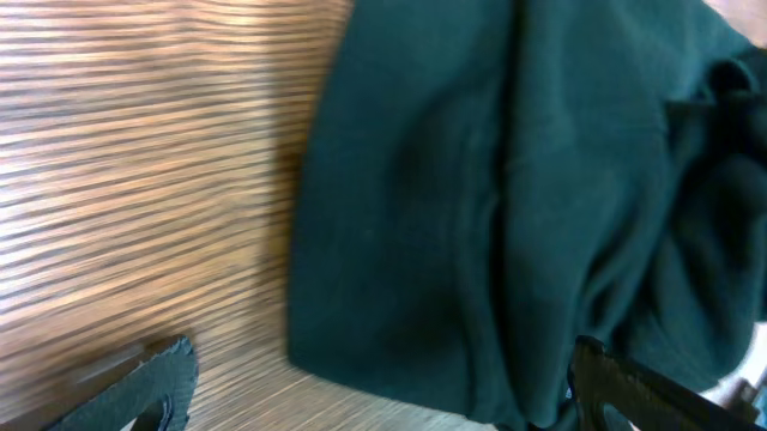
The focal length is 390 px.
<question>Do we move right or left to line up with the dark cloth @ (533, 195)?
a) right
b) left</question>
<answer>a</answer>
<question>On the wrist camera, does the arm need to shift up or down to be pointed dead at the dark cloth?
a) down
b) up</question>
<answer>b</answer>
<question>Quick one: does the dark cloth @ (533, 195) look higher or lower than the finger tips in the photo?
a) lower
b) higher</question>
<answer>b</answer>
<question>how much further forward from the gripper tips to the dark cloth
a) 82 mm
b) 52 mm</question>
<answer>b</answer>
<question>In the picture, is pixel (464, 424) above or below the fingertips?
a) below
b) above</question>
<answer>a</answer>
